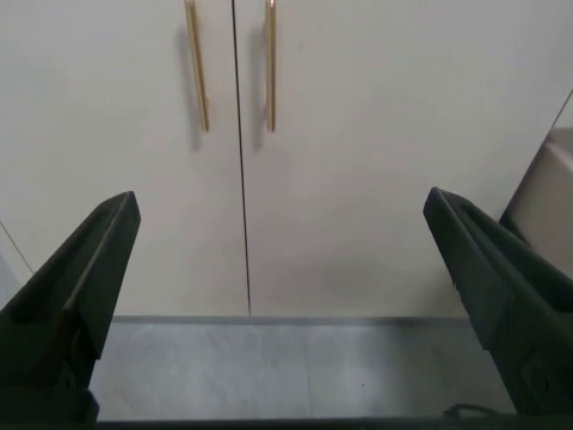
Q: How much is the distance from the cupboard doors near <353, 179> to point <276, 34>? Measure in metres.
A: 0.213 m
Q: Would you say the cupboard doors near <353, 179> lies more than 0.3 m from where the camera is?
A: yep
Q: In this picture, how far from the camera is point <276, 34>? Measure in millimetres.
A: 397 mm
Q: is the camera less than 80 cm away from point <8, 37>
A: yep
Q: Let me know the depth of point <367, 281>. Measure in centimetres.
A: 69.5 cm
